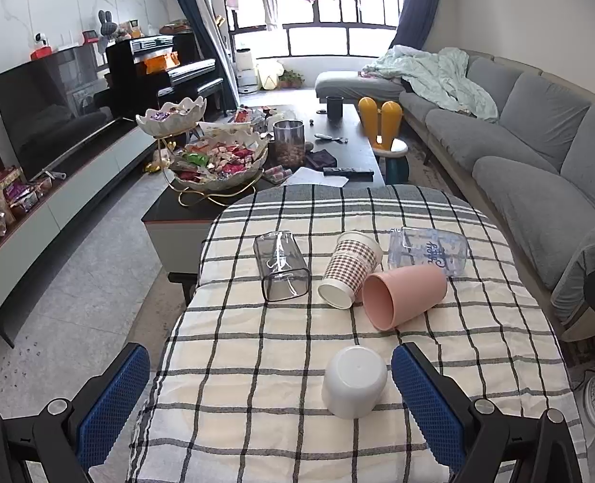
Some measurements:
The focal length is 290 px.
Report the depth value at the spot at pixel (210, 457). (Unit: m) about 0.24 m
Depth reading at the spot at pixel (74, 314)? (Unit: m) about 0.98 m
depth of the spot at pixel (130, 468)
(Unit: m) about 0.21 m
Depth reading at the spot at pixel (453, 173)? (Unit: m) about 1.39 m
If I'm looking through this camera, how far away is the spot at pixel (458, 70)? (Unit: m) about 1.96 m
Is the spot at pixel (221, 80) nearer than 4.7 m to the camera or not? yes
